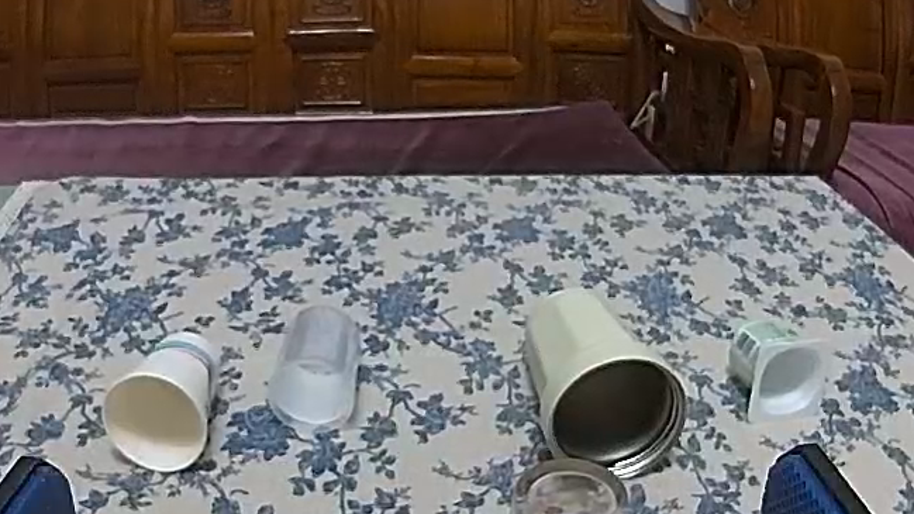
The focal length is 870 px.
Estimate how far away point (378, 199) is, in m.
0.94
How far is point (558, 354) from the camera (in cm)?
54.9
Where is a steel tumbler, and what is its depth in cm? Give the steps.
Position in the image: (602, 397)
Endpoints: (542, 432), (635, 340)
Size in pixels = √((635 − 542)² + (432 − 340)²) = 131 px
Real size ≈ 8.3 cm
Distance from the camera = focal length × real size / size in pixels = 870 × 8.3 / 131 = 55.1 cm
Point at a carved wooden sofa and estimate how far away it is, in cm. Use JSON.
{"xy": [197, 47], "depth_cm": 157.9}
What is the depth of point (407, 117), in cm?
154.4
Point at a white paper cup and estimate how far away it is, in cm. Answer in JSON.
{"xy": [159, 402], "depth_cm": 51.7}
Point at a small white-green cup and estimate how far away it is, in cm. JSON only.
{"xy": [776, 366], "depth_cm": 58.1}
